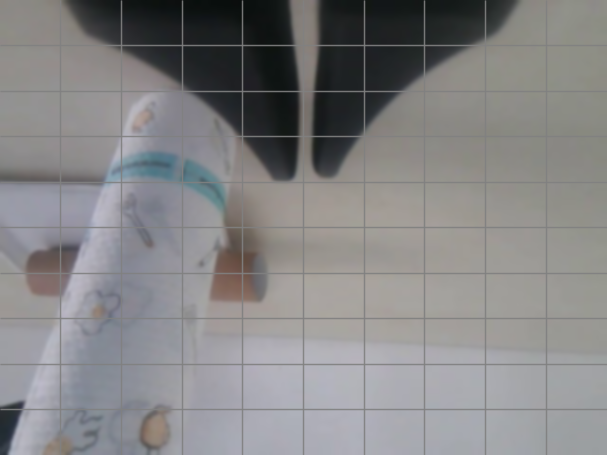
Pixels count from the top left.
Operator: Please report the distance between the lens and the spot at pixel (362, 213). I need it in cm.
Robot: 42.6 cm.
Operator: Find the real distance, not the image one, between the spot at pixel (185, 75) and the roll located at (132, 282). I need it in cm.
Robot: Around 19.6 cm, point to point.
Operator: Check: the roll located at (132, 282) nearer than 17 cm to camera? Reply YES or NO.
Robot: NO
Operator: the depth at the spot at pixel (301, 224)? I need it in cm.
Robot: Depth: 44.7 cm.
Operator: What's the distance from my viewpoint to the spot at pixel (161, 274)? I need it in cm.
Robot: It's roughly 25.6 cm from the lens.
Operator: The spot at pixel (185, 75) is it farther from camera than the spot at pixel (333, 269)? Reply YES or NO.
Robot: NO
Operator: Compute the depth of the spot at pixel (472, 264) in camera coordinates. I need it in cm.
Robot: It's 48.4 cm away.
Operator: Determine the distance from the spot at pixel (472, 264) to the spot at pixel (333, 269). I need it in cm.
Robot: My estimate is 14.5 cm.
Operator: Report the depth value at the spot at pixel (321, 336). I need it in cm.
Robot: The camera is 67.3 cm from the spot at pixel (321, 336).
